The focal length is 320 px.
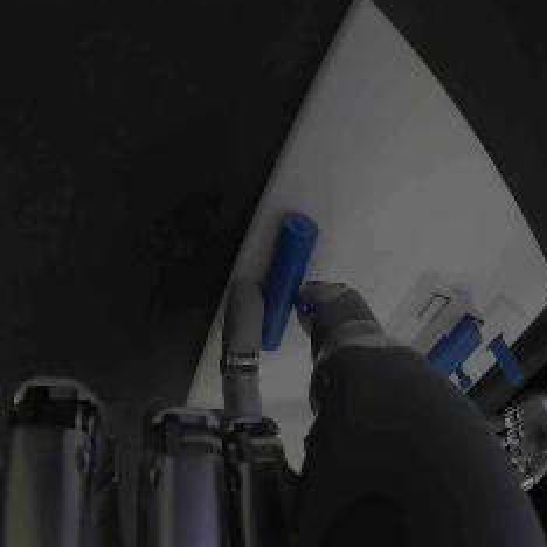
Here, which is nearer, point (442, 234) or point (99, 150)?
point (99, 150)

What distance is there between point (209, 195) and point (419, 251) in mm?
116

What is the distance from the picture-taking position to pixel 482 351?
0.939 ft

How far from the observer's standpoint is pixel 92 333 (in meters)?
0.13

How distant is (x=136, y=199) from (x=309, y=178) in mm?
63

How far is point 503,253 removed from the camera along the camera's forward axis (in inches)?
7.95

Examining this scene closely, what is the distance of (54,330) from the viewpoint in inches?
4.63

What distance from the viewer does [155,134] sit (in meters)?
0.10

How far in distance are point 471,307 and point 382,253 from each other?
0.09 m

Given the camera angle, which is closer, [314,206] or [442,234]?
[314,206]

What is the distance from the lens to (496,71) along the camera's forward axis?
12.0cm

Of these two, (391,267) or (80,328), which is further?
(391,267)

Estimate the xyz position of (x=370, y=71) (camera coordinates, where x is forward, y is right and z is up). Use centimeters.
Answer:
(10.5, 3.3, 6.0)

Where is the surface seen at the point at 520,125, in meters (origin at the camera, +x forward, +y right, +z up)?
(0.141, 0.132, 0.075)

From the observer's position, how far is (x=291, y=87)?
10.5 centimetres

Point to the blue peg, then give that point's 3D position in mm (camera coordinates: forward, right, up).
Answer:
(293, 274), at (124, 8, 0)

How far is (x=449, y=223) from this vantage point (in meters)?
0.16

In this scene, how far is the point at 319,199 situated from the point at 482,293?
0.18 metres
